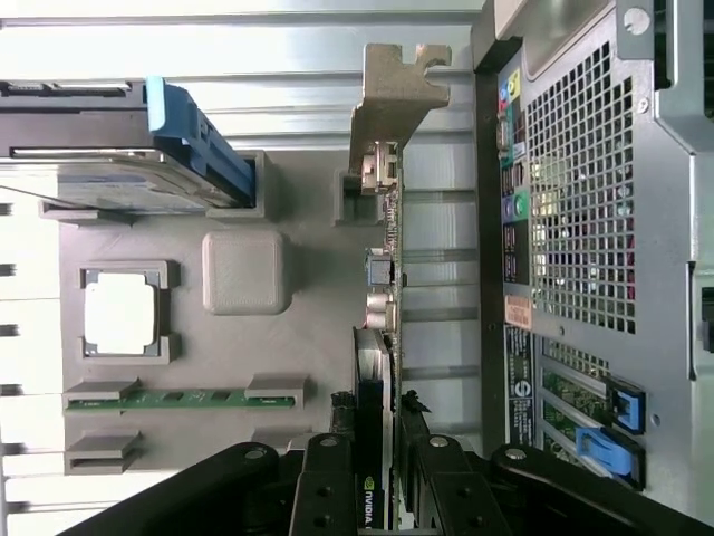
[request] What is the distance between the camera and the surface at (472, 390)? A rough figure will do. Tell me briefly.
[reply] Maybe 300 mm.
[request] Quick one: the gpu at (385, 280) nearer the lens than the tray at (302, 336)? True or false?
[reply] true
[request] How far is the tray at (302, 336) from the surface at (599, 374)? A rough figure will do. Tell me briefly.
[reply] Roughly 176 mm in a straight line.
[request] Range to the surface at (23, 36)? A rough figure will do. Tell me briefly.
[reply] Looks like 288 mm.
[request] Depth estimate for the surface at (513, 405), please. A rough figure will do. Tell me briefly.
[reply] Roughly 284 mm from the viewpoint.
[request] quick q: the surface at (263, 162) under 500 mm from the cam? True or false?
[reply] true
